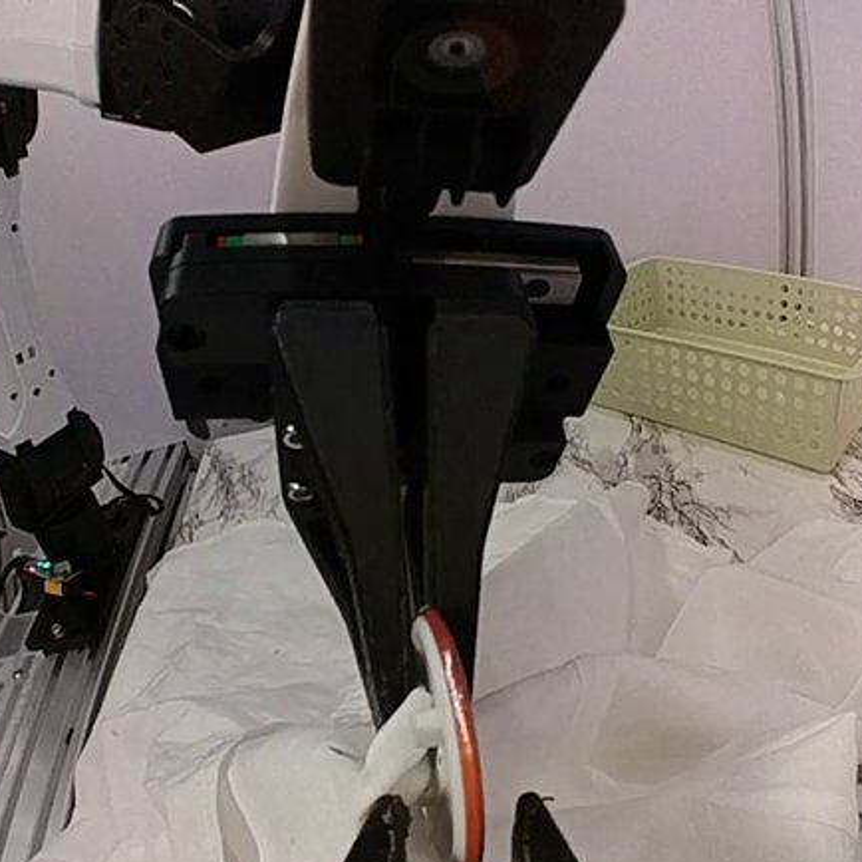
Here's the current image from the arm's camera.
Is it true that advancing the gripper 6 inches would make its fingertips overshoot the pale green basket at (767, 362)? No
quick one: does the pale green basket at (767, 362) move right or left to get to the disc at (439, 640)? Left
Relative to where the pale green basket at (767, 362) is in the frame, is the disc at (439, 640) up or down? Down
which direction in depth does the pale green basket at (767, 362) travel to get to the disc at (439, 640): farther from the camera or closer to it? Closer
